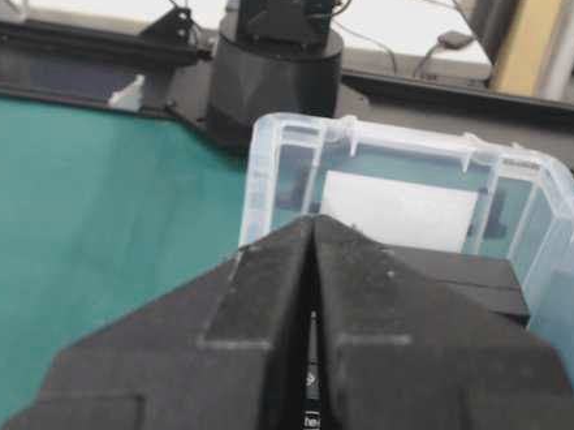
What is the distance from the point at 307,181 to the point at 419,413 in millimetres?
436

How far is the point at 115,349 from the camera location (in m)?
0.092

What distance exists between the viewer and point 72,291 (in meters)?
0.558

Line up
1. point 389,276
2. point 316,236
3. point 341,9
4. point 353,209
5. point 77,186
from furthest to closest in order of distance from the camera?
point 341,9 > point 77,186 > point 353,209 > point 316,236 > point 389,276

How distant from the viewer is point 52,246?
1.939 feet

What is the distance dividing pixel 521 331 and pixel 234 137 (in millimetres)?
627

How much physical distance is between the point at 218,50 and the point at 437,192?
28.8cm

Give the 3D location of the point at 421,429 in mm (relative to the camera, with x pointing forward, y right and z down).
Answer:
(78, 12, 20)

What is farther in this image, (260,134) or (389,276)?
(260,134)

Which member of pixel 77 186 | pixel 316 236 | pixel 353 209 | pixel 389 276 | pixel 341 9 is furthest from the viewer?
pixel 341 9

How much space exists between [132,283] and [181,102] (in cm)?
23.3

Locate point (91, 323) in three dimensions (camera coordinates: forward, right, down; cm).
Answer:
(53.2, -12.2, 6.8)

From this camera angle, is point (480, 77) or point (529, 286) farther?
point (480, 77)

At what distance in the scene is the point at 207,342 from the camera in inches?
3.73

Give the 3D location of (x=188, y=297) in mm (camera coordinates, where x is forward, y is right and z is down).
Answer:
(109, -13, 11)

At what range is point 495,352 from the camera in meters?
0.089

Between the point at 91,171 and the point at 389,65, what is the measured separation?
1.618 feet

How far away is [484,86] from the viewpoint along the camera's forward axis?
1.093m

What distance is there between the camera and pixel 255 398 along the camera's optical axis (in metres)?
0.086

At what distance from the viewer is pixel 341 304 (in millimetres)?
107

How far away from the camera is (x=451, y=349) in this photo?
0.299 ft

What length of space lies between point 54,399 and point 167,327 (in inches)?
0.76
